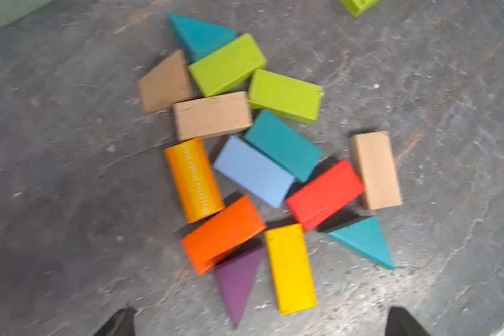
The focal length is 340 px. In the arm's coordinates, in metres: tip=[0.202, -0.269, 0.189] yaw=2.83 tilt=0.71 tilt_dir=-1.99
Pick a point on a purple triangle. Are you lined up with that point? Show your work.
Purple triangle: pixel (238, 283)
Spot straight below the gripper: (236, 271)
Gap right in the picture ≈ 0.001 m
Gap up in the picture ≈ -0.007 m
Picture right, in the arm's axes = (cos(yaw), sin(yaw)) = (cos(2.83), sin(2.83)) = (-0.952, 0.307)
Picture up, in the arm's axes = (-sin(yaw), cos(yaw)) = (-0.307, -0.952)
Move = gap right · picture right + gap up · picture up = 0.001 · (-0.952, 0.307) + (-0.007) · (-0.307, -0.952) = (0.001, 0.007) m
Target = tip + move = (0.202, -0.269) + (0.001, 0.007) = (0.203, -0.262) m
Distance to move = √(0.001² + 0.007²) = 0.007 m
Lined up (within 0.02 m)? 0.007 < 0.02, so yes
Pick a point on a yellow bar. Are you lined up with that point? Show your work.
Yellow bar: pixel (289, 269)
Spot straight below the gripper: (236, 271)
Gap right in the picture ≈ 0.041 m
Gap up in the picture ≈ 0.001 m
Picture right, in the arm's axes = (cos(yaw), sin(yaw)) = (cos(2.83), sin(2.83)) = (-0.952, 0.307)
Picture up, in the arm's axes = (-sin(yaw), cos(yaw)) = (-0.307, -0.952)
Move = gap right · picture right + gap up · picture up = 0.041 · (-0.952, 0.307) + 0.001 · (-0.307, -0.952) = (-0.039, 0.012) m
Target = tip + move = (0.202, -0.269) + (-0.039, 0.012) = (0.163, -0.257) m
Distance to move = √((-0.039)² + 0.012²) = 0.041 m
Lined up (within 0.02 m)? 0.041 ≥ 0.02, so no
